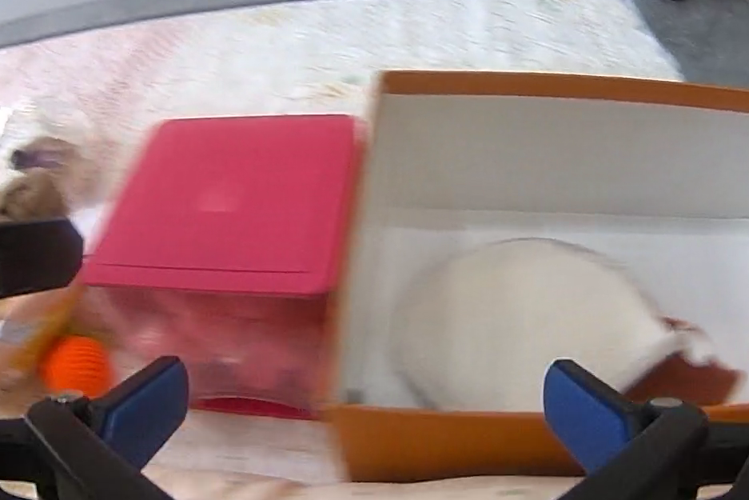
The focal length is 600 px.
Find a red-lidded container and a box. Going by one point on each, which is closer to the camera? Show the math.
Red-lidded container: at (215, 263), depth ≈ 24.3 cm
Box: at (743, 209), depth ≈ 36.9 cm
Comparison: 24.3 < 36.9
Closer: red-lidded container
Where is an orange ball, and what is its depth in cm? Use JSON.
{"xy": [77, 364], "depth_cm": 30.6}
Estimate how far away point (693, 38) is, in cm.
136.6
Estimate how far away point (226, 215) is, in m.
0.261
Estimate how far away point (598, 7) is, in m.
0.623
